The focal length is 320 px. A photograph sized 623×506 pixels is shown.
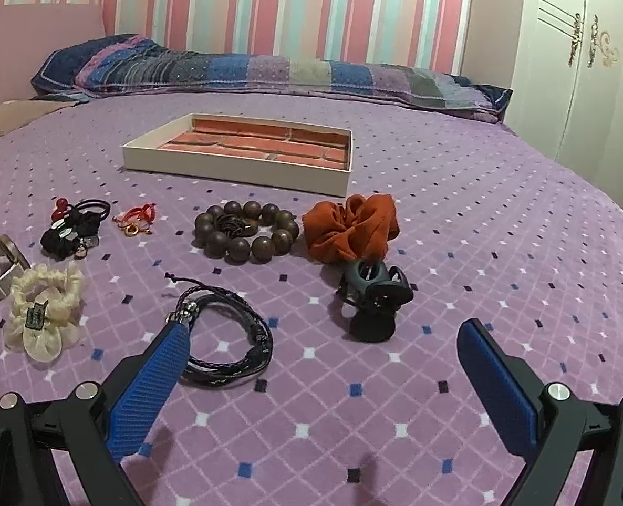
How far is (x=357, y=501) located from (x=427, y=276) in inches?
7.72

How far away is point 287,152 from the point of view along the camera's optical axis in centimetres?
52.1

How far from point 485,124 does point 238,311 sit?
1.344 meters

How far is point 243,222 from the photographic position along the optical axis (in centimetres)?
29.6

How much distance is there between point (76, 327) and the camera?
0.174 metres

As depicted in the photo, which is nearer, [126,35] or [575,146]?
[575,146]

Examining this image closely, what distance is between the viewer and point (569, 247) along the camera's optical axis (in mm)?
339

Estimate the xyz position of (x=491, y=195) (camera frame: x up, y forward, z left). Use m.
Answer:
(0.090, 0.465, -0.292)

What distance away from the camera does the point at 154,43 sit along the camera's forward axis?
4.609ft

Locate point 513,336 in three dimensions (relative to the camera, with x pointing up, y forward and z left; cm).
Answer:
(-6.6, 20.8, -15.3)

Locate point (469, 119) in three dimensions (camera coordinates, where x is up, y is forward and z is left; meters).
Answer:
(0.566, 1.194, -0.679)

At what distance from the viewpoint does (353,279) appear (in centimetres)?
20.7

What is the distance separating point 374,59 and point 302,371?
1.863 meters

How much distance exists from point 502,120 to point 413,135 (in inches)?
32.90

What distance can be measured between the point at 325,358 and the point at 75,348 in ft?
0.537

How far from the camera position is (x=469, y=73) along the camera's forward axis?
4.850 ft

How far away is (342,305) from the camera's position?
0.232m

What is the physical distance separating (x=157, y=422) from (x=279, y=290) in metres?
0.129

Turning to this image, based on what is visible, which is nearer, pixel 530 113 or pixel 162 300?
pixel 162 300

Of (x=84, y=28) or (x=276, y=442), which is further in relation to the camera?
(x=84, y=28)

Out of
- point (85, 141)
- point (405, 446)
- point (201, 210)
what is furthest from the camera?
point (85, 141)

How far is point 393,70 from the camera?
120.3 centimetres

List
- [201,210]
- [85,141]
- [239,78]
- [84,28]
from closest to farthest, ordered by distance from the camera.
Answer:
[201,210], [85,141], [239,78], [84,28]
